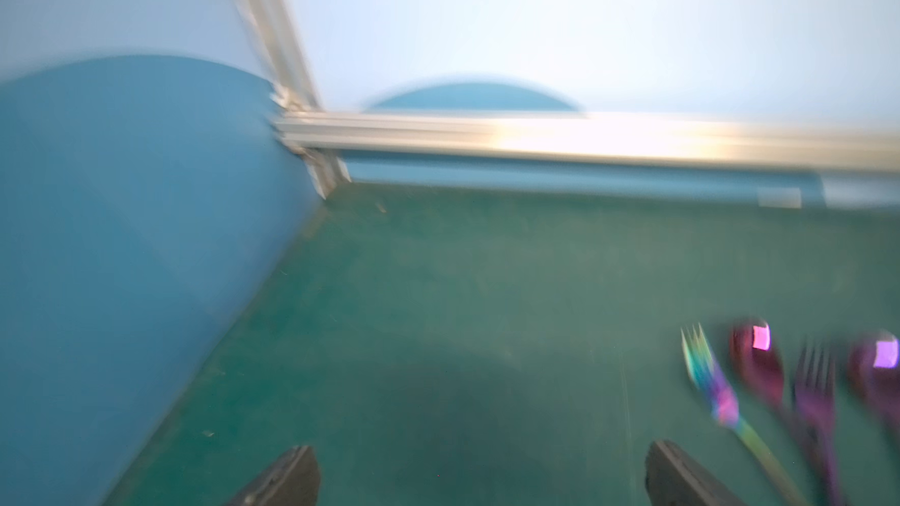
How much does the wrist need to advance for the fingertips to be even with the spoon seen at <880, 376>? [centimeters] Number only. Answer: 10.4
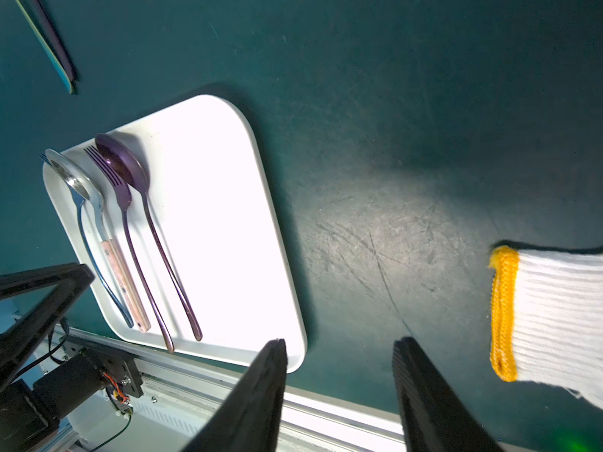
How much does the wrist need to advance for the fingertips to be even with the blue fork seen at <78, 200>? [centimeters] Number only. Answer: 20.8
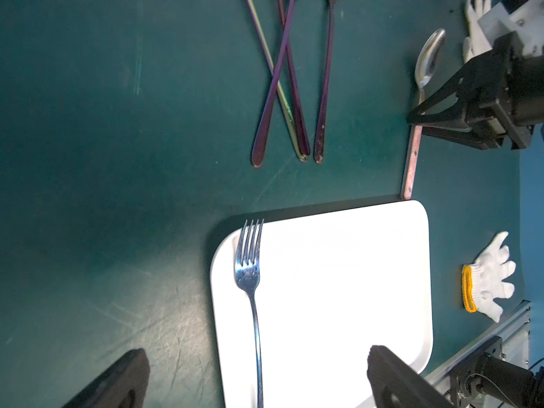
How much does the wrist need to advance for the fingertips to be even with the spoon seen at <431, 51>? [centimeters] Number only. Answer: 27.6
